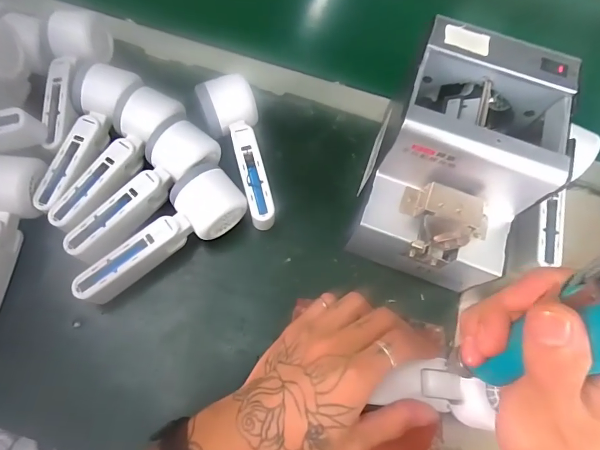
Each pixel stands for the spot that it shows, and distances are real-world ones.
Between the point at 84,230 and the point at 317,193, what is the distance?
22.8cm

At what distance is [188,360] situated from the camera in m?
0.348

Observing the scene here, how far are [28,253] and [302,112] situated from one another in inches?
12.40

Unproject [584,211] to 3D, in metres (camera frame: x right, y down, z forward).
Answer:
(0.311, -0.016, 0.441)

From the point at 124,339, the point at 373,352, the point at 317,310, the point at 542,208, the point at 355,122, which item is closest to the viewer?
the point at 373,352

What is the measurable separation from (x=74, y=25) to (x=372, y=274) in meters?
0.402

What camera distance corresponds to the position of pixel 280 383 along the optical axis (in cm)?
27.3

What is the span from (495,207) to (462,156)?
0.244ft

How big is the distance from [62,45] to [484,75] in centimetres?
40.7

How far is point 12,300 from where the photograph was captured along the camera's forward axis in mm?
353

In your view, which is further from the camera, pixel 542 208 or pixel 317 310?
pixel 542 208

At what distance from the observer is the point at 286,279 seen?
387mm

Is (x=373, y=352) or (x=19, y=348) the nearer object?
(x=373, y=352)

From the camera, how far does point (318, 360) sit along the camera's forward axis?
0.273 metres

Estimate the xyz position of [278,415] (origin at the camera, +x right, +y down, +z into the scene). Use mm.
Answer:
(-14, 126, 262)

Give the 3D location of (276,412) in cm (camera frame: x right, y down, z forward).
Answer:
(-1.6, 12.4, 26.3)

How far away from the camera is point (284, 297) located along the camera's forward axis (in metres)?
0.382

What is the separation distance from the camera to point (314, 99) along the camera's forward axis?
455 millimetres

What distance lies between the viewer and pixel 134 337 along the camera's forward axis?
35.1cm

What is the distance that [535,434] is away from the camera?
19.4 centimetres

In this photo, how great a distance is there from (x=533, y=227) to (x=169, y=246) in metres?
0.343

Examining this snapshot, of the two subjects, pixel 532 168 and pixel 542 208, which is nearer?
pixel 532 168

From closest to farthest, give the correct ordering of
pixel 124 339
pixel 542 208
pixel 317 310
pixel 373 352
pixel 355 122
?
pixel 373 352 → pixel 317 310 → pixel 124 339 → pixel 542 208 → pixel 355 122
